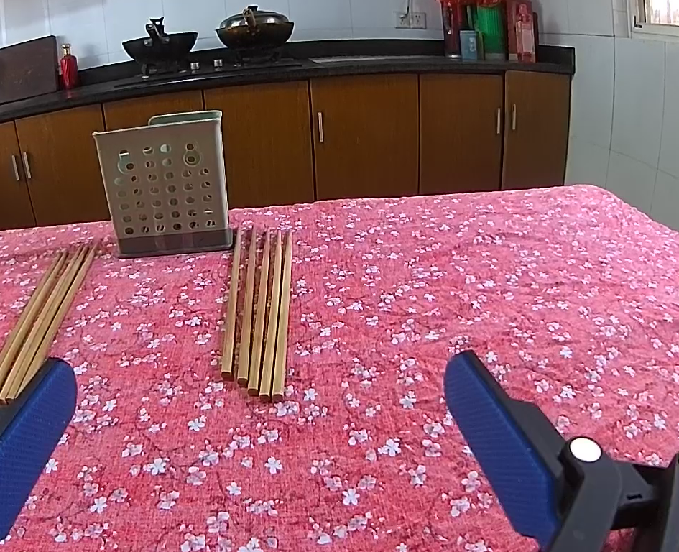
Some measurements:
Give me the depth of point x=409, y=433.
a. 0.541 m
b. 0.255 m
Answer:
b
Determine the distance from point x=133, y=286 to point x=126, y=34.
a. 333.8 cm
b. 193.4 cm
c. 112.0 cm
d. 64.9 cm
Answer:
b
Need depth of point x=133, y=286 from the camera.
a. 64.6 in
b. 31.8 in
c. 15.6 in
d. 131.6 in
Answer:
c
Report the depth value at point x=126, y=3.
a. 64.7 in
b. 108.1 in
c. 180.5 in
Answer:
a
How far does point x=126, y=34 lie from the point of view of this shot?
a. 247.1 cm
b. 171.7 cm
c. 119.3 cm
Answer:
b
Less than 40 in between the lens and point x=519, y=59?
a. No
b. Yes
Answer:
a
